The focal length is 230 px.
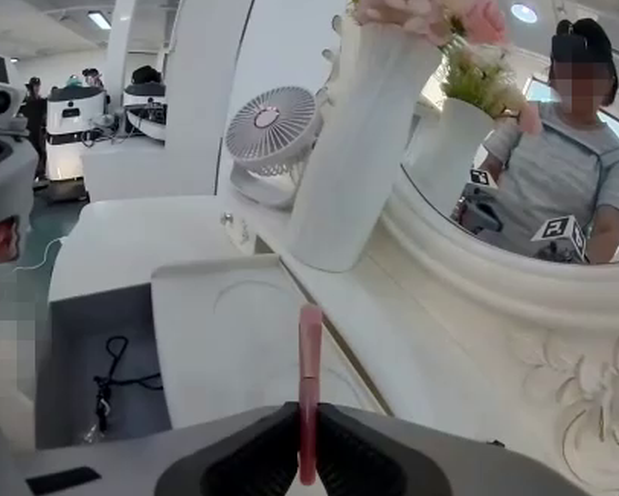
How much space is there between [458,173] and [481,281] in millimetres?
187

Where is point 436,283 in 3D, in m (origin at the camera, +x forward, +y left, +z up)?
(0.230, -0.139, -0.034)

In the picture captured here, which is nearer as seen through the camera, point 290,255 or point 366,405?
point 366,405

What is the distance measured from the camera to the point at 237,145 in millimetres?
328

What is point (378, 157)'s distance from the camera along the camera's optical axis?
202 millimetres

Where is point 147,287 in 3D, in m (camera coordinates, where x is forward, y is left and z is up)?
(0.197, 0.161, -0.034)

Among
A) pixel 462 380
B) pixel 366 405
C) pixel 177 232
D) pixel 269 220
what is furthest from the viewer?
pixel 177 232

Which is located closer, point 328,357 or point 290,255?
point 328,357

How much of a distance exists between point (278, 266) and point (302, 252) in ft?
0.11

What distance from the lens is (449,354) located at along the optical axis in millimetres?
194

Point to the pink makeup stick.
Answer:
(307, 365)

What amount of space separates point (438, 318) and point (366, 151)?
0.19 m

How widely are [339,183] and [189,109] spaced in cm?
100.0

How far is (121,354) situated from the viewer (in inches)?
6.77

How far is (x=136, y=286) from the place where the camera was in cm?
19.0

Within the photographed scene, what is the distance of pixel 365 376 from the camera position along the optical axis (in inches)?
6.47

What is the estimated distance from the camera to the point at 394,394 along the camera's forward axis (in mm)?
148

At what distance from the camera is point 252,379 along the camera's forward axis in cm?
14.4
